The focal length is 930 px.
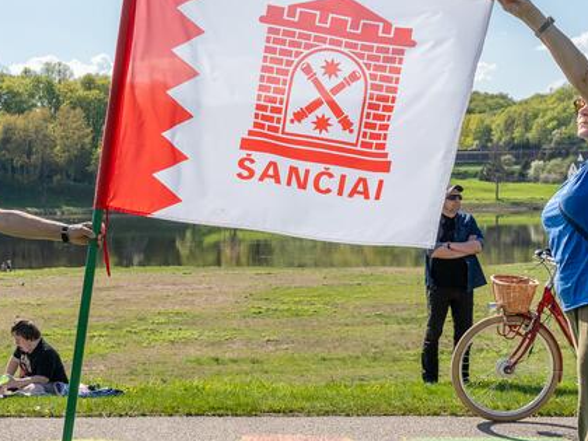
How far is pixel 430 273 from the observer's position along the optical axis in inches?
354

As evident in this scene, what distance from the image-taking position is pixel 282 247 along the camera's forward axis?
140 feet

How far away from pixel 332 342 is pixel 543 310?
22.3 ft

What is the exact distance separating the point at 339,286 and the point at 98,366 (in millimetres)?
11821

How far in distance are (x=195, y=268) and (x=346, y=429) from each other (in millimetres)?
25060

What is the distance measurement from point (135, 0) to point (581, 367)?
2.52 m

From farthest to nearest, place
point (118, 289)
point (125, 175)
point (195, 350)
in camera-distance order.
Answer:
point (118, 289), point (195, 350), point (125, 175)

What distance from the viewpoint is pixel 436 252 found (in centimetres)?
874

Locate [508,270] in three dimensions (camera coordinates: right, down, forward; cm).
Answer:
(595, 140, 2706)

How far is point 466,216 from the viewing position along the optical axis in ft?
29.2

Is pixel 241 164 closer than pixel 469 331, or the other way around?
pixel 241 164

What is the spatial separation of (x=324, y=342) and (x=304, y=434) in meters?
7.60

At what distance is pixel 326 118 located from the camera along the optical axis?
174 inches

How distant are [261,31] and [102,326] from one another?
12.0 metres

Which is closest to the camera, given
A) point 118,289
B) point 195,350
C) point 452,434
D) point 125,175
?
point 125,175

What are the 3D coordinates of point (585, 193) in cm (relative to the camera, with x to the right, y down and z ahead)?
(117, -11, 395)

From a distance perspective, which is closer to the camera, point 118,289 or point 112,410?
point 112,410

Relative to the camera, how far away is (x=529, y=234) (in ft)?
181

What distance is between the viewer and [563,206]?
404 cm

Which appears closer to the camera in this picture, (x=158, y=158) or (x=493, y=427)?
(x=158, y=158)

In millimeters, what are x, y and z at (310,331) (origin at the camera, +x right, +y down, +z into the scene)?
(252, 1800, 15388)

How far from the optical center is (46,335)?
14396 millimetres

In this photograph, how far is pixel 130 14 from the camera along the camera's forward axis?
425cm
